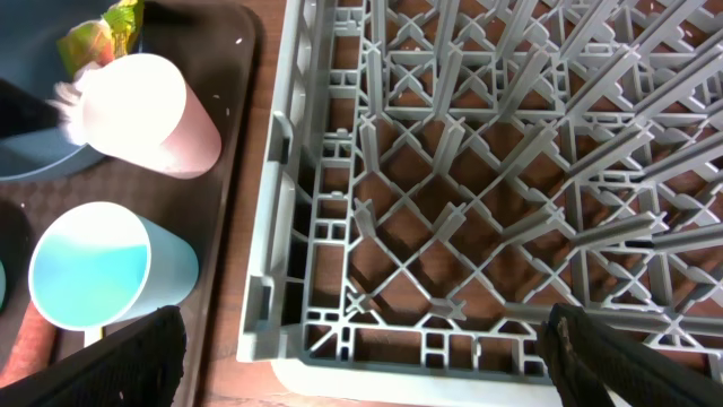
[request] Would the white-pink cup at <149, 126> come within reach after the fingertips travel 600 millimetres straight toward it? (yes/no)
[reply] Yes
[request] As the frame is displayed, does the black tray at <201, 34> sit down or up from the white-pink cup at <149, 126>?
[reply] Up
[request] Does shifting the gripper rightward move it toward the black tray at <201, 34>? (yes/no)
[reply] No
